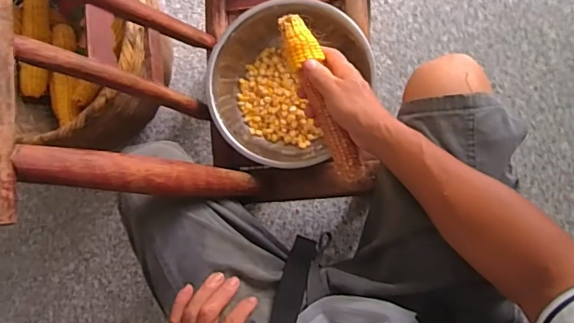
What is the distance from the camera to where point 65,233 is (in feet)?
3.420

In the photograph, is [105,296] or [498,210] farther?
[105,296]

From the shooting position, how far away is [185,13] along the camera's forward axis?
40.70 inches

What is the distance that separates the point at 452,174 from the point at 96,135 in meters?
0.554

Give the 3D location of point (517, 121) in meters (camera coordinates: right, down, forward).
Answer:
(0.249, -0.043, 0.513)

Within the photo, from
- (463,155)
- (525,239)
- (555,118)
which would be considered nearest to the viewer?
(525,239)

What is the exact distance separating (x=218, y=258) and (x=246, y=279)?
0.157 feet

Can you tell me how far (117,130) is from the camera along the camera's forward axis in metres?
0.784

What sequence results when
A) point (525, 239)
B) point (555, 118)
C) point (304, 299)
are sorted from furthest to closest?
point (555, 118)
point (304, 299)
point (525, 239)

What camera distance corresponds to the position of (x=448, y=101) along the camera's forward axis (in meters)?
0.507

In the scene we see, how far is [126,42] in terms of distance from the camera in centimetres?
72.6

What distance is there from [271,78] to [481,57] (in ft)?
1.596

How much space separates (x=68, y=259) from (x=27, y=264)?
9.0 cm

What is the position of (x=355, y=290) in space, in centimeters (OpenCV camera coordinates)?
(7.8, 14.7, 53.9)

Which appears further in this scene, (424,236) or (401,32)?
(401,32)

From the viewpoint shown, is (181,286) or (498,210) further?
(181,286)

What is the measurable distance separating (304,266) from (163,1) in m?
0.725

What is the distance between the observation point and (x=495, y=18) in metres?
0.940

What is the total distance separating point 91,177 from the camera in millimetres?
444

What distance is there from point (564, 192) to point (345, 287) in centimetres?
59.4

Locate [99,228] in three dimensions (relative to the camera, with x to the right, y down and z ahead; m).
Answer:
(-0.411, 0.146, 1.019)

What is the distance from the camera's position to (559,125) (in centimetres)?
91.0

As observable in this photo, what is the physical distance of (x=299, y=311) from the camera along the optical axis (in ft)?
1.783
